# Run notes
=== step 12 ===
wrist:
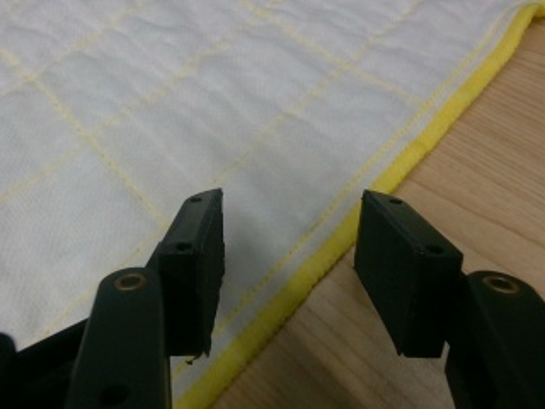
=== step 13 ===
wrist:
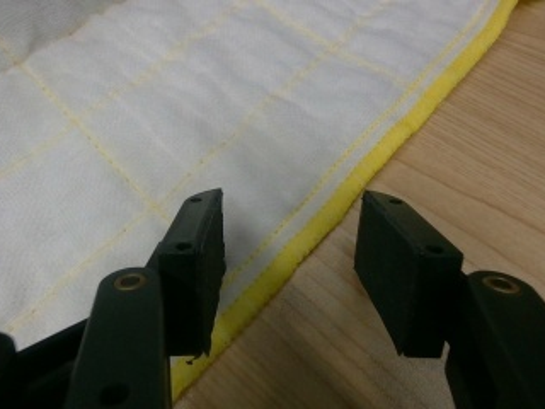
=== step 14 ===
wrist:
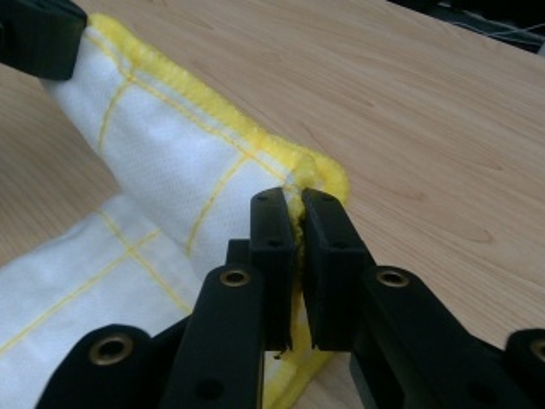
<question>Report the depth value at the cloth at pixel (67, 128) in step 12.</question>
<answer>13.8 cm.</answer>
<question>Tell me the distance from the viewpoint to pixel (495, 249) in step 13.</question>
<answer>11.6 cm or so.</answer>
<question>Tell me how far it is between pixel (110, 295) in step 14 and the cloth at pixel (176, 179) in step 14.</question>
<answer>Close to 9.1 cm.</answer>
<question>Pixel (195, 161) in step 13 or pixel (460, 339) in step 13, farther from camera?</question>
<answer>Farther: pixel (195, 161) in step 13</answer>
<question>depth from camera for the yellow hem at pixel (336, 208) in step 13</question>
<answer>It's 12.0 cm away.</answer>
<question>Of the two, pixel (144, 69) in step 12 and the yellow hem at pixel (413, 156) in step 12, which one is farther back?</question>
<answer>That's pixel (144, 69) in step 12.</answer>
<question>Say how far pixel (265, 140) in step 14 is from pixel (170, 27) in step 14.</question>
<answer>It comes to 30.6 cm.</answer>
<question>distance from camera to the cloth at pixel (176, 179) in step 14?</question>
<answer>I'd estimate 11.0 cm.</answer>
